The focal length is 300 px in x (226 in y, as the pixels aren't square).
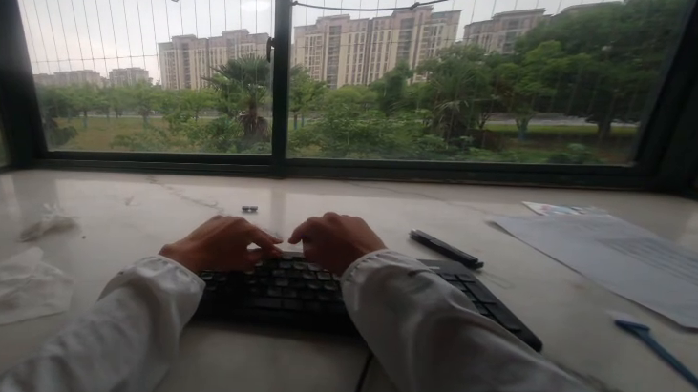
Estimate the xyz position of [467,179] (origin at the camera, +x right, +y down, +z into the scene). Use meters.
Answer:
(0.317, -0.075, 1.045)

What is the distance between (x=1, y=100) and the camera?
0.634m

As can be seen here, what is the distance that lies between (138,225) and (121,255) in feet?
0.382

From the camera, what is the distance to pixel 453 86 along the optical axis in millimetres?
8039

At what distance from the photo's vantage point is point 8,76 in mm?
605

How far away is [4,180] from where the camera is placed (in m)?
0.777

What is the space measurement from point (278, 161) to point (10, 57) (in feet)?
3.384

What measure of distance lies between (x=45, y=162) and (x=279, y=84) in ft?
3.342

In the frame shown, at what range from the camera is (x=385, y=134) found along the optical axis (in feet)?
18.371

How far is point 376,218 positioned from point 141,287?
471 millimetres

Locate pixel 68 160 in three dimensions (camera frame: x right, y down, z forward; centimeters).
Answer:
(-107.0, -15.1, 87.3)

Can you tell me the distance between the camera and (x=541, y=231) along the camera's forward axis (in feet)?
2.377

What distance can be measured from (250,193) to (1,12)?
3.617 ft

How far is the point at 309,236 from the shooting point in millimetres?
379

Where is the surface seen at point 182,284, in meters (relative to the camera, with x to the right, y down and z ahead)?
(-0.165, 0.125, 0.294)

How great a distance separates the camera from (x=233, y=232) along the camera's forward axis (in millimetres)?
368

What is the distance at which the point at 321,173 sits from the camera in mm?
934

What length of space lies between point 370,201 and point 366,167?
239 mm
